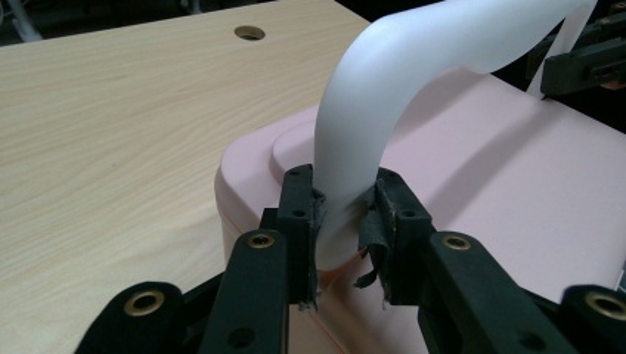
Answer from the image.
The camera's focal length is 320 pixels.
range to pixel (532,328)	47 mm.
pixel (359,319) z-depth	85 mm.
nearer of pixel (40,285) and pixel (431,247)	Pixel (431,247).
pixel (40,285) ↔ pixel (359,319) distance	256 mm.
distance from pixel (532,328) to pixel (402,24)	70 mm.
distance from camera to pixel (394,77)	82 mm.
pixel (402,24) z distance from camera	80 mm.
